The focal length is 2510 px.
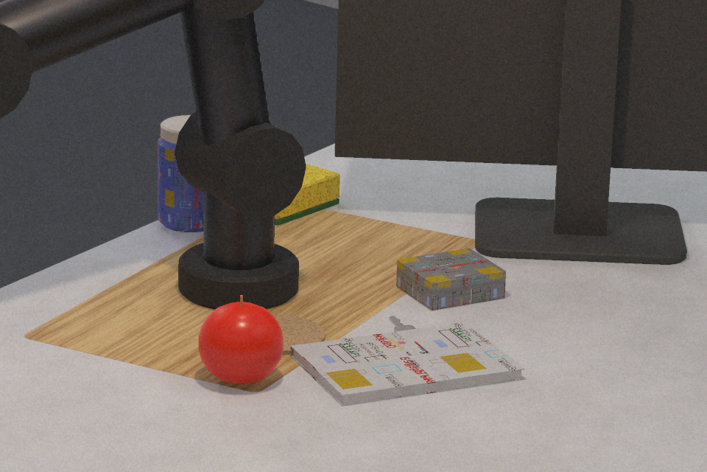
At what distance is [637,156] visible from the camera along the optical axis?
2.638m

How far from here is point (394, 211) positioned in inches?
107.46

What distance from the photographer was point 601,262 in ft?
8.514

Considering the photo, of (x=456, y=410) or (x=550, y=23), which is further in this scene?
(x=550, y=23)

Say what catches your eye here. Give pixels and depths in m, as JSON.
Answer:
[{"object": "book", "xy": [405, 363], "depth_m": 2.294}, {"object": "monitor", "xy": [535, 109], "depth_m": 2.626}]

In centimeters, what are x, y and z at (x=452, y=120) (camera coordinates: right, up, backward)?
(10.4, 12.1, -263.4)

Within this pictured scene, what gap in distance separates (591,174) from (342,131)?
26.5 centimetres

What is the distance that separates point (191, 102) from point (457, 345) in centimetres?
410.9

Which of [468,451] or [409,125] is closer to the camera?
[468,451]

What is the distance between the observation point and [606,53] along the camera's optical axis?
2575mm

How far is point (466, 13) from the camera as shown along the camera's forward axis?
2.595 meters

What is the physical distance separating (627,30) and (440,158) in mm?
238

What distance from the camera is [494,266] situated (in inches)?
97.92

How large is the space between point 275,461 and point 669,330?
49.0cm

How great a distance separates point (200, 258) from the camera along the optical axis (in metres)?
2.472

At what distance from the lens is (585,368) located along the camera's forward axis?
91.52 inches

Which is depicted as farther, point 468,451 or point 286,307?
point 286,307

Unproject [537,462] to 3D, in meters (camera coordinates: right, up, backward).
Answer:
(0.156, -0.191, -2.127)
